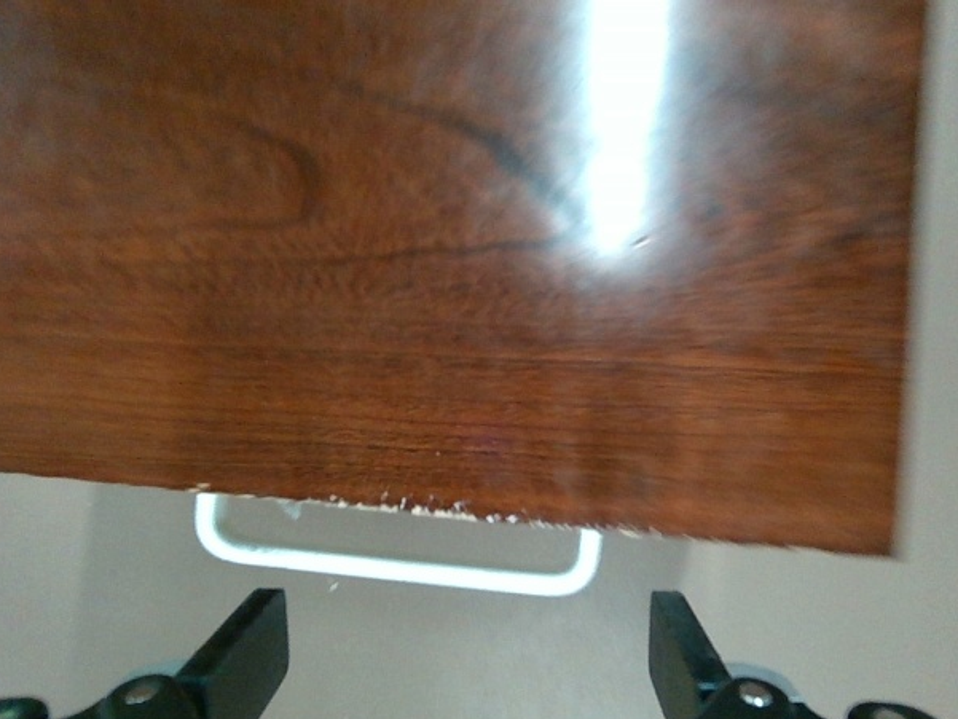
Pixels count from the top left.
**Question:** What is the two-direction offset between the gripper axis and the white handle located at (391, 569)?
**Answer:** Left 0.065 meters, then down 0.074 meters.

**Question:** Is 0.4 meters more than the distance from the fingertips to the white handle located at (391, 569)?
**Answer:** Yes.

